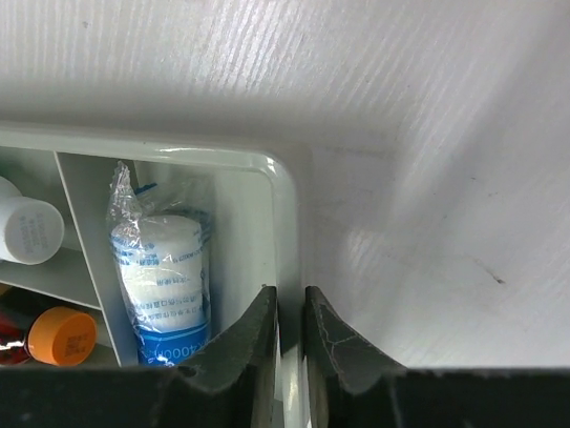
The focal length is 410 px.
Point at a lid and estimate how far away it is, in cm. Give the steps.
Position in the image: (61, 338)
Opposite edges: (31, 327), (94, 346)
Apparent span = sqrt((94 - 31)**2 + (346 - 327)**2) = 66 px
Real span ~ 3.2 cm
Depth = focal length * real span / apparent span = 410 * 3.2 / 66 = 19.9 cm
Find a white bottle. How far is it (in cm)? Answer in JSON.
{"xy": [7, 225], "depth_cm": 17.1}
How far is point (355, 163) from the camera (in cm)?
15.7
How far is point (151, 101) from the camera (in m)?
0.17
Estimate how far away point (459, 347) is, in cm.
18.3
